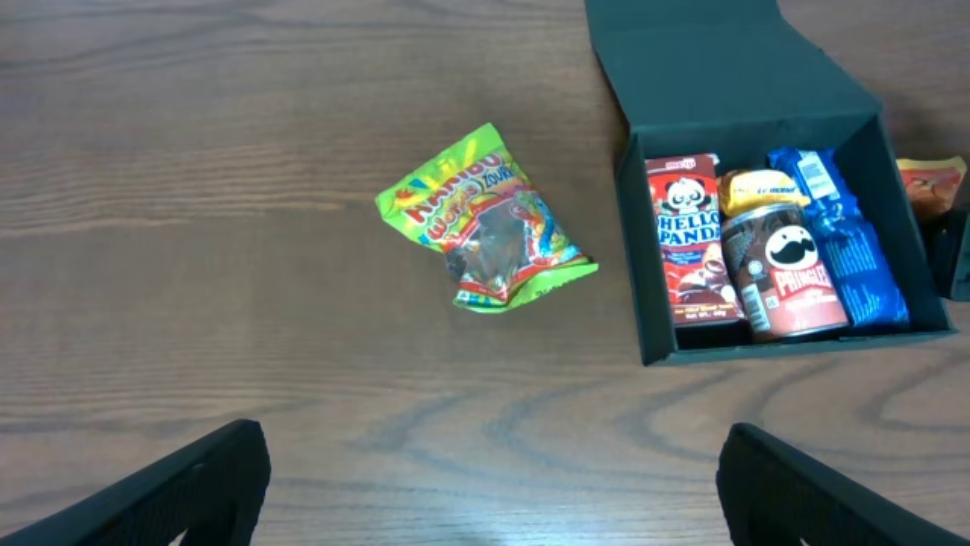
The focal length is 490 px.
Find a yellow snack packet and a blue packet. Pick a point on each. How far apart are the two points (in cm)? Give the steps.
Yellow snack packet: pixel (749, 188), depth: about 40.0 cm
Blue packet: pixel (843, 234), depth: about 39.0 cm
Offset across the image: about 8.0 cm
Depth offset = 40.0 - 39.0 = 1.0 cm
Total distance = sqrt(offset across the image^2 + depth offset^2) = sqrt(8.0^2 + 1.0^2) = 8.1 cm
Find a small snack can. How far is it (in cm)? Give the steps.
Position in the image: (790, 296)
Edges: (756, 208), (803, 335)
Size in the image = sqrt((803 - 756)^2 + (335 - 208)^2) = 135 px
Physical size: about 10.1 cm
Depth = focal length * physical size / size in the image = 490 * 10.1 / 135 = 36.7 cm
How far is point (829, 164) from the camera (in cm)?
41.3
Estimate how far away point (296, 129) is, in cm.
51.2
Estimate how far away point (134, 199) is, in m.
0.503
